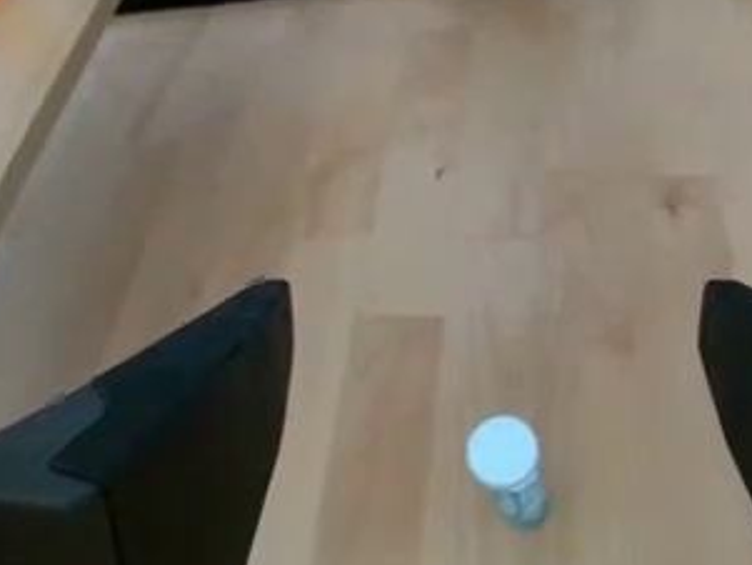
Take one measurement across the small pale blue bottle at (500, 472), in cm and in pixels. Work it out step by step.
Real size ≈ 2.5 cm
Edge pixels: (473, 477), (539, 467)
Size in the image = √((539 - 473)² + (477 - 467)²) = 67 px
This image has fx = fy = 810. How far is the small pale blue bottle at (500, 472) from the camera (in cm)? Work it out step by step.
Depth = focal length × real size / size in the image = 810 × 2.5 / 67 = 30.2 cm
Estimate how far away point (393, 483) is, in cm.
36.1
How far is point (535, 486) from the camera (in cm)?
31.9
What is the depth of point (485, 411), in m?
0.37
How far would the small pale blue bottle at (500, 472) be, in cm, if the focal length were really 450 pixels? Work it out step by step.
Depth = focal length × real size / size in the image = 450 × 2.5 / 67 = 16.8 cm
